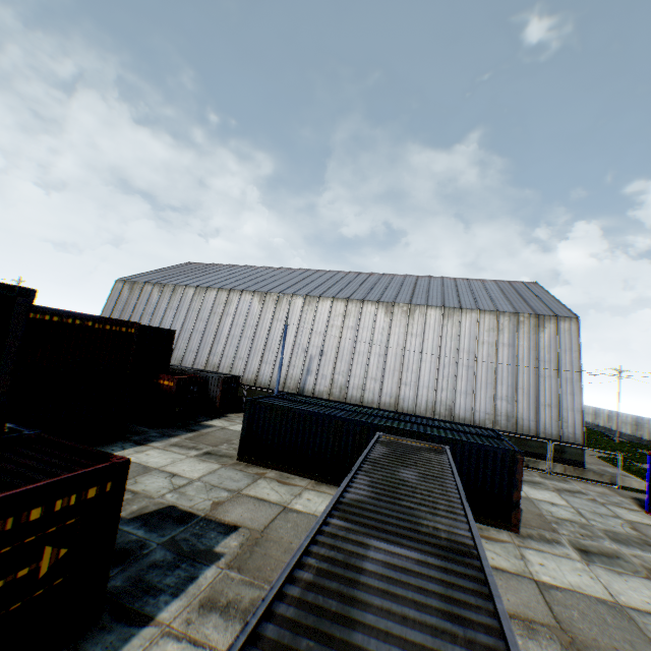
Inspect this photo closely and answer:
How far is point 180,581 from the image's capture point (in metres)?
7.51

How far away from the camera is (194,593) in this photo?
7207mm

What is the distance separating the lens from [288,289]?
34.7 m

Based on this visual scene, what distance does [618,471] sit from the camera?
65.7ft

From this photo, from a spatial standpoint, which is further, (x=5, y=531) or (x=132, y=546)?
(x=132, y=546)

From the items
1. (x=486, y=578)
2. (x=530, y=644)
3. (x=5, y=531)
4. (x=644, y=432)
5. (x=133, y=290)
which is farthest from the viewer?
(x=644, y=432)

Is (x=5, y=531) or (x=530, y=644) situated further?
(x=530, y=644)

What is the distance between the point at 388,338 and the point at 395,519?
2353 cm

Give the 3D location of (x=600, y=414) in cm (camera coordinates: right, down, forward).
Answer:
(4472, 1447, 5291)

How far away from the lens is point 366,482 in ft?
24.0

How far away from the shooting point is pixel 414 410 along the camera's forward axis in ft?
85.7

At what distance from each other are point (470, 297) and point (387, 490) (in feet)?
92.2

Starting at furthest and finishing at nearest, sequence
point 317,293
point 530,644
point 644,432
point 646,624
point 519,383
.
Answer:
point 644,432, point 317,293, point 519,383, point 646,624, point 530,644

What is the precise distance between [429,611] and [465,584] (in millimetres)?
842

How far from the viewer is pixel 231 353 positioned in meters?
32.2

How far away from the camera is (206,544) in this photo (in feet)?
29.5

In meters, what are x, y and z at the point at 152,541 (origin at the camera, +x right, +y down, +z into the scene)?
(-4.68, 5.84, 8.79)

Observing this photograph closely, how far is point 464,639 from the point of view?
335 centimetres

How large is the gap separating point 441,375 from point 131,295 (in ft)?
115

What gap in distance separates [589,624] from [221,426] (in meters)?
19.4

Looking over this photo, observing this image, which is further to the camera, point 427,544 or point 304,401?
point 304,401

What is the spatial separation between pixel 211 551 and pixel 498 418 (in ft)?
74.4

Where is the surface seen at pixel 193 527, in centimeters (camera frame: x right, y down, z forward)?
(-394, 603, 973)
